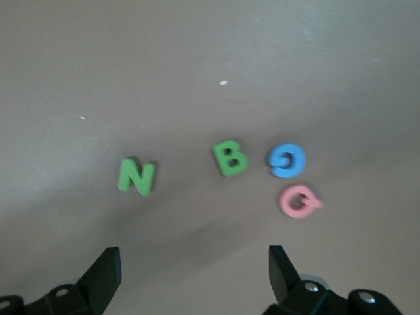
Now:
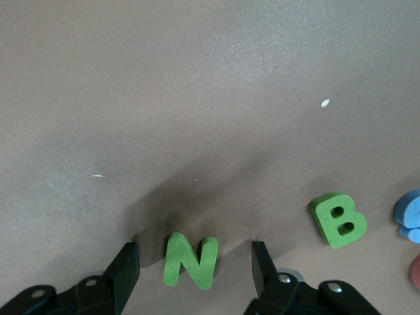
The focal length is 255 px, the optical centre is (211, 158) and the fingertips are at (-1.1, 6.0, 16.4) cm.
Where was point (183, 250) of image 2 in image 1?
[131, 168]
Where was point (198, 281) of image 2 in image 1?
[140, 189]
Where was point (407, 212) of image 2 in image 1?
[274, 157]
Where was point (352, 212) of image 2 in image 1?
[237, 152]
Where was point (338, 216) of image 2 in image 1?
[229, 154]
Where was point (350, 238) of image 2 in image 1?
[236, 170]
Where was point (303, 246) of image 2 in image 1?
[207, 174]
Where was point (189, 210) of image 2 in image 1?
[138, 144]
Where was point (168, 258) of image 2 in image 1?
[121, 173]
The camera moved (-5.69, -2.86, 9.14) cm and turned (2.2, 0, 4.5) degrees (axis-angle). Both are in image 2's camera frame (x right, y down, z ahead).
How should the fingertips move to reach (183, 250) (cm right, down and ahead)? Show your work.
Same point in image 1: (131, 168)
Lens distortion: small
Without the rotation = (131, 168) rotated by (-2.2, 0, -4.5) degrees = (132, 184)
Shift in y = 184 − 250 = -66 px
Pixels from centre = 184 − 158 = 26 px
Depth = (focal length × move down − pixels from centre × move ahead) ÷ shift = (255 × (-2.86) − 26 × 9.14) ÷ (-66) = (-729.3 − 237.64) ÷ (-66) = -966.94 ÷ (-66) = 14.7 cm
Right of the camera = (x − centre x) × depth ÷ focal length = (183 − 211) × 14.7 ÷ 255 = -1.6 cm
Down from the camera = (y − centre y) × depth ÷ focal length = (250 − 158) × 14.7 ÷ 255 = 5.3 cm
From the fingertips = (right, down, depth) − fingertips = (-1.6, 5.3, 14.7) − (-1.1, 6.0, 16.4) = (-0.5, -0.7, -1.7) cm
Between the fingers? yes
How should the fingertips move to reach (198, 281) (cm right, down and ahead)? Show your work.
Same point in image 1: (140, 189)
Lens distortion: small
Without the rotation = (140, 189) rotated by (-2.2, 0, -4.5) degrees = (143, 205)
Shift in y = 205 − 281 = -76 px
Pixels from centre = 205 − 158 = 47 px
Depth = (focal length × move down − pixels from centre × move ahead) ÷ shift = (255 × (-2.86) − 47 × 9.14) ÷ (-76) = (-729.3 − 429.58) ÷ (-76) = -1158.88 ÷ (-76) = 15.2 cm
Right of the camera = (x − centre x) × depth ÷ focal length = (198 − 211) × 15.2 ÷ 255 = -0.8 cm
Down from the camera = (y − centre y) × depth ÷ focal length = (281 − 158) × 15.2 ÷ 255 = 7.3 cm
From the fingertips = (right, down, depth) − fingertips = (-0.8, 7.3, 15.2) − (-1.1, 6.0, 16.4) = (0.3, 1.3, -1.2) cm
Between the fingers? maybe
